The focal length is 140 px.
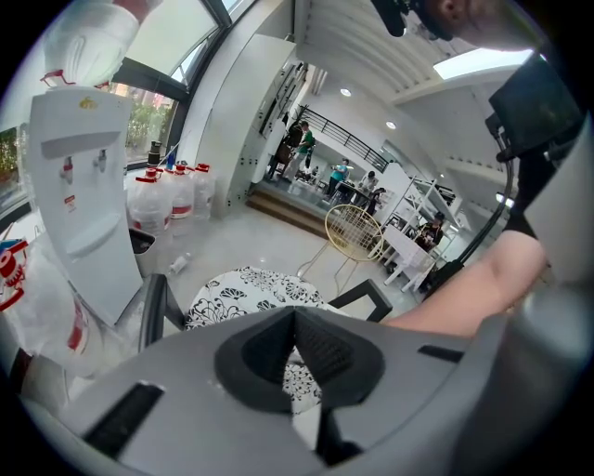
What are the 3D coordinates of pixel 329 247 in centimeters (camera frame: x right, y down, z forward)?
(51.3, 12.7, 208.3)

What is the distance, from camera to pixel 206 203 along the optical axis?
3.716ft

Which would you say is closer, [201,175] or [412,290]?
[201,175]

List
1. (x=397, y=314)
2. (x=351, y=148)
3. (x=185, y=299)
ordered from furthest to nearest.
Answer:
(x=351, y=148), (x=397, y=314), (x=185, y=299)

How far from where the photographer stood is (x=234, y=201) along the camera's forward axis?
1.530 m

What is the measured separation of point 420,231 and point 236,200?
10.620ft

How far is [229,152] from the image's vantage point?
1050 millimetres

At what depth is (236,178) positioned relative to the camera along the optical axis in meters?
1.278

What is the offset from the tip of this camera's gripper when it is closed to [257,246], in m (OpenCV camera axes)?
(-0.376, 0.018, 1.209)

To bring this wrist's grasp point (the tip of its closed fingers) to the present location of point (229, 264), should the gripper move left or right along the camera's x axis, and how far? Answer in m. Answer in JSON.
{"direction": "left", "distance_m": 0.504}

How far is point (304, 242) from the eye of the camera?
1858 millimetres

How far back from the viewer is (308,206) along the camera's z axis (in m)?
2.517

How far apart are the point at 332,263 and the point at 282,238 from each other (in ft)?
2.328

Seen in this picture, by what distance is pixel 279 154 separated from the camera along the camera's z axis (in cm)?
247.5

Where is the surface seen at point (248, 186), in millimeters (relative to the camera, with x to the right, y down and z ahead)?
(-677, -753, 1873)

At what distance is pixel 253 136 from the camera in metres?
1.150

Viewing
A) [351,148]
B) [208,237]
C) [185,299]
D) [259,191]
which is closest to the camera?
[185,299]

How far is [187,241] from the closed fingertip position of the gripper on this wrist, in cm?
118.0

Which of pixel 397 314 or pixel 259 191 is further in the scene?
pixel 259 191

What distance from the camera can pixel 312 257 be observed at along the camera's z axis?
1618 millimetres

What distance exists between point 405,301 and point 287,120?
3.793 metres

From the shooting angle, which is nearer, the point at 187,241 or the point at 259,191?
the point at 187,241

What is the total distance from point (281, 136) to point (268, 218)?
132.5 cm

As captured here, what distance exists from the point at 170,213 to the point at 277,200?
1.638 m

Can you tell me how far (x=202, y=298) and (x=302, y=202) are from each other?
7.958ft

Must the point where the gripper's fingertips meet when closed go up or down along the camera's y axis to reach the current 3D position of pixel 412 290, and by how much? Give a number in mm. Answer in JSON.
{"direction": "down", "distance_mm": 1005}

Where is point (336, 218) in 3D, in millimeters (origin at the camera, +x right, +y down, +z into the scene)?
(807, -407, 2723)
